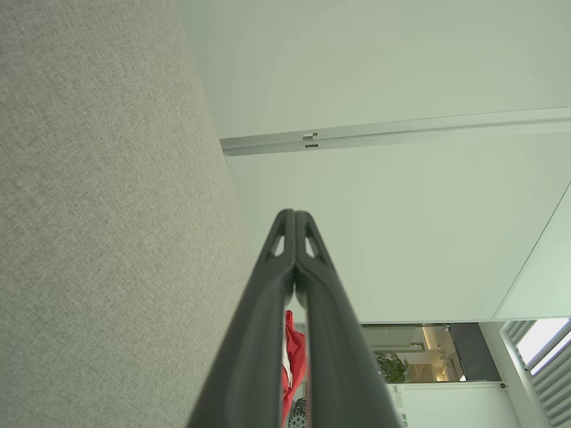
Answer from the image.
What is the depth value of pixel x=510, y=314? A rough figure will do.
About 48 inches from the camera.

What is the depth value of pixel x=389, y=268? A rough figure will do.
About 43 inches from the camera.

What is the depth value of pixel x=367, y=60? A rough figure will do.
About 24 inches from the camera.

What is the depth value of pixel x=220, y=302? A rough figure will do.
About 14 inches from the camera.

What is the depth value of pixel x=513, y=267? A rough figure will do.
About 41 inches from the camera.

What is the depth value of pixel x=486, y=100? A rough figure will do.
About 25 inches from the camera.

